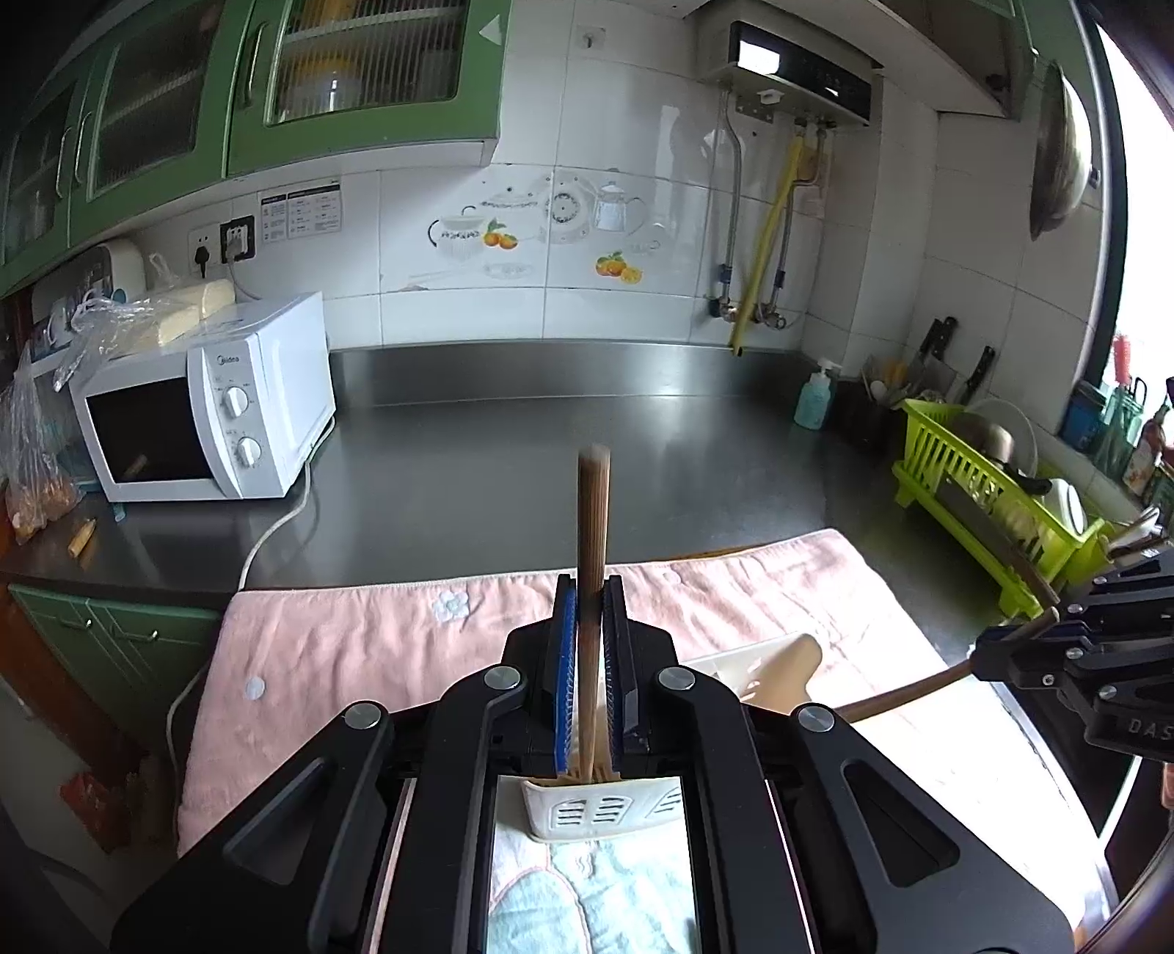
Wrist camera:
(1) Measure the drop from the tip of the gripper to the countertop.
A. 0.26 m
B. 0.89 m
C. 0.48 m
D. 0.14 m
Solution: A
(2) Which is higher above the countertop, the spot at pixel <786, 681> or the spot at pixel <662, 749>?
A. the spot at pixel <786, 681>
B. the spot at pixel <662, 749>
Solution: B
